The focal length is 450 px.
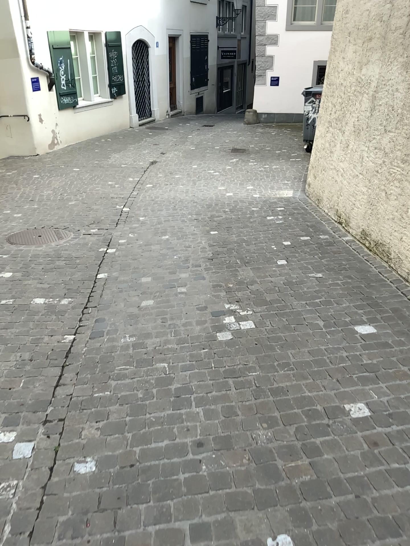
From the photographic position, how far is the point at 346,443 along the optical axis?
6.53ft

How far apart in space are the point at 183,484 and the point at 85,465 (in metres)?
0.45

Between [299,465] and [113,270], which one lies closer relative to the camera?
[299,465]

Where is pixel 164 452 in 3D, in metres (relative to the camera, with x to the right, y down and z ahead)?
(-0.17, 0.81, 1.99)

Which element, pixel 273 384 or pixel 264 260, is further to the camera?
pixel 264 260

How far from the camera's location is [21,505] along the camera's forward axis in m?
1.75

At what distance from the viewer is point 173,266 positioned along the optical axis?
168 inches

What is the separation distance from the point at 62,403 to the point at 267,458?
1107 mm

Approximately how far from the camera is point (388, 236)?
3.85 metres

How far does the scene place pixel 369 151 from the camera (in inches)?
169

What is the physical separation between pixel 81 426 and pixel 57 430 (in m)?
0.11

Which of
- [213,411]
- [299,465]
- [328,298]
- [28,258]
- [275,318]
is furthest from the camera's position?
[28,258]

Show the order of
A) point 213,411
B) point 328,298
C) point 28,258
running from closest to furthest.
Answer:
point 213,411 < point 328,298 < point 28,258

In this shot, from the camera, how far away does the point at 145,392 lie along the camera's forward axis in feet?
7.97

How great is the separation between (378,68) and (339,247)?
1.67 metres

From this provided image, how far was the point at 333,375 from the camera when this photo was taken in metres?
2.48

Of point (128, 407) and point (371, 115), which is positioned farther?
point (371, 115)

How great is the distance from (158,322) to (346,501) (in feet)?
5.92

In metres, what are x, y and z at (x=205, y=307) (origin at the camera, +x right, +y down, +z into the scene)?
(0.01, 0.30, 3.39)

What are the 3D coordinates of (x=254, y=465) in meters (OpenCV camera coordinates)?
(0.21, 0.83, 1.89)

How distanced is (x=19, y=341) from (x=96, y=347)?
1.75 feet

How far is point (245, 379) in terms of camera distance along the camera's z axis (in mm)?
2492

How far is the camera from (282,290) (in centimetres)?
360
